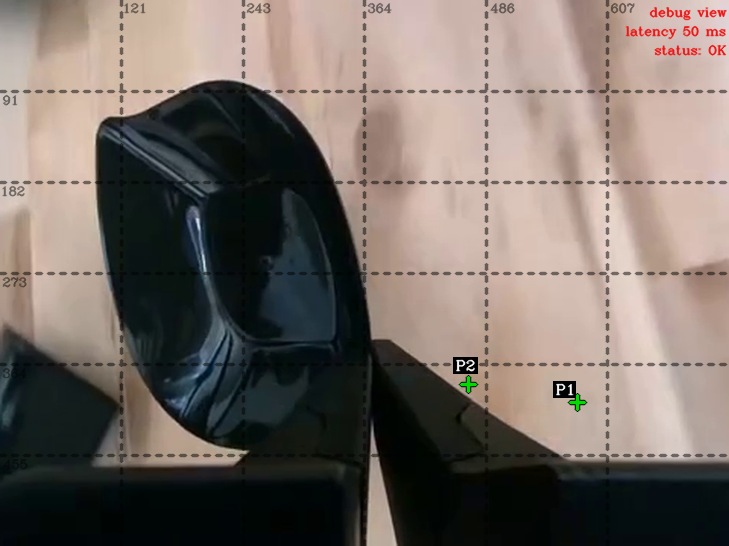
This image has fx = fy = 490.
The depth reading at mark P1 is 142 millimeters.
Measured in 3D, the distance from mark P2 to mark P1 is 30 millimeters.
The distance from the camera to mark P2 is 149 millimeters.
